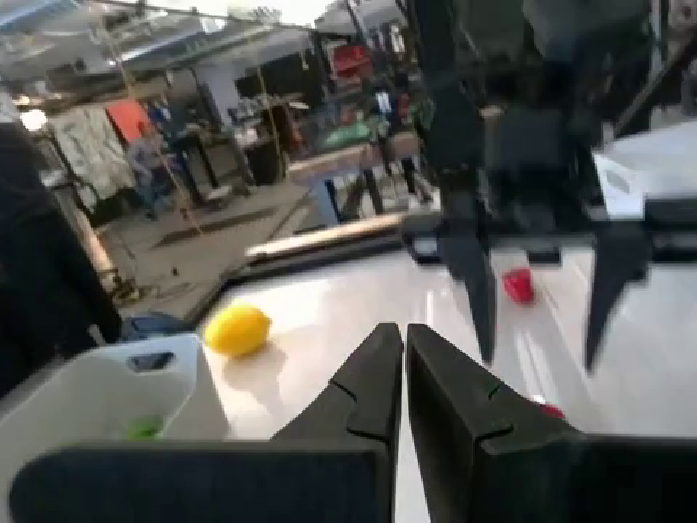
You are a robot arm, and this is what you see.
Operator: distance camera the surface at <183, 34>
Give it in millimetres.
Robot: 4574 millimetres
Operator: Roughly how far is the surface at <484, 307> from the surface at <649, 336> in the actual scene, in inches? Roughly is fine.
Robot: 6 inches
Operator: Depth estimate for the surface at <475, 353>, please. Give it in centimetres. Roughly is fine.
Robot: 39 centimetres
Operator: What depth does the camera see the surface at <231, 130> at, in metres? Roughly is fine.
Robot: 4.91 metres
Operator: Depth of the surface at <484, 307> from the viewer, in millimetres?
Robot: 287 millimetres
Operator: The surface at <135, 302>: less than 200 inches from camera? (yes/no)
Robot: yes
